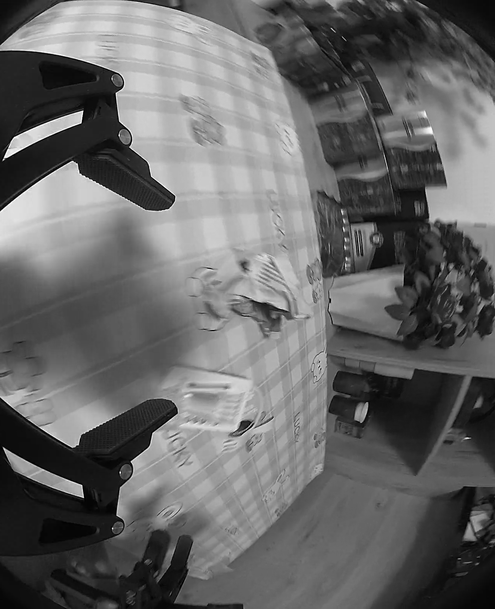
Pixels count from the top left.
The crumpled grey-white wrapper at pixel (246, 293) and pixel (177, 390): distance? 5.0 inches
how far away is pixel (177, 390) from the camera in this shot 8.9 inches
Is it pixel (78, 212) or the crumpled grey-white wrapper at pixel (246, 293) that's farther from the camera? the crumpled grey-white wrapper at pixel (246, 293)
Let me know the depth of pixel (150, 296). 8.0 inches
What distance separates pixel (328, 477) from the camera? 24.8 inches
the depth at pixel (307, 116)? 18.2 inches
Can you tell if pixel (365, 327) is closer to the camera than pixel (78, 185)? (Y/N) N
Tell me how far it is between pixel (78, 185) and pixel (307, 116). 23.8 inches
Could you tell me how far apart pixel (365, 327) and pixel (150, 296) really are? 18.5 inches
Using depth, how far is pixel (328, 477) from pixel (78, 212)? 38.0 inches
